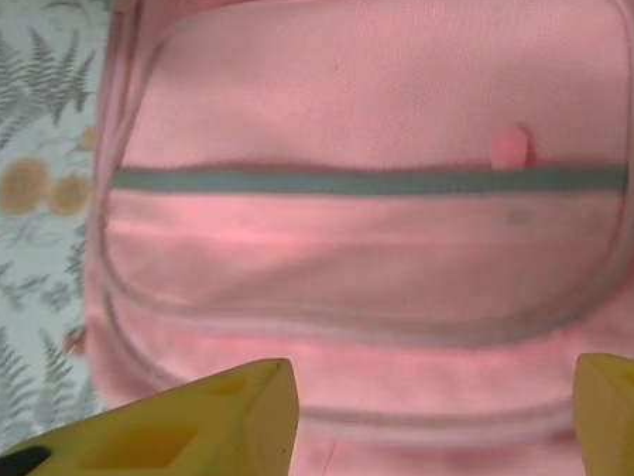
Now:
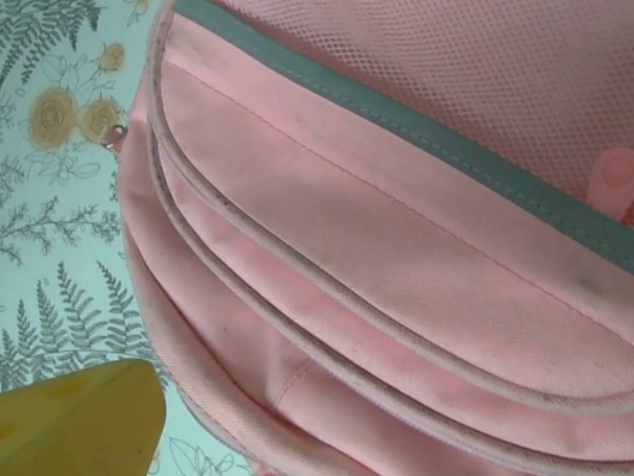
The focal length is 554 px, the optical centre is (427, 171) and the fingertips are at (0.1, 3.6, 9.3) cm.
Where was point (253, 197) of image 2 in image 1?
[215, 295]
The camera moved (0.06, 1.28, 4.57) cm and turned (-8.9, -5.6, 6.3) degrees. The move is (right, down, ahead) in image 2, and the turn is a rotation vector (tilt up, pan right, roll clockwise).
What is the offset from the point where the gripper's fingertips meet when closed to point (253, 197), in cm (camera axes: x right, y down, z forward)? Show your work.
Same point in image 1: (215, 295)
Lens distortion: small
Without the rotation = (215, 295) rotated by (8.9, 5.6, -6.3) degrees = (289, 223)
Parallax in x = 289 - 253 = 36 px
Pixels from centre = 289 - 427 = -138 px
Depth = (focal length * move right - pixels from centre * move ahead) / parallax = (554 * 0.06 - (-138) * 4.57) / 36 = (33.24 - (-630.66)) / 36 = 663.9 / 36 = 18.4 cm
Right of the camera = (x - centre x) * depth / focal length = (253 - 427) * 18.4 / 554 = -5.8 cm
Down from the camera = (y - centre y) * depth / focal length = (197 - 171) * 18.4 / 554 = 0.9 cm
From the fingertips = (right, down, depth) - fingertips = (-5.8, 0.9, 18.4) - (0.1, 3.6, 9.3) = (-5.9, -2.7, 9.1) cm
Would the fingertips close on that exact spot? no
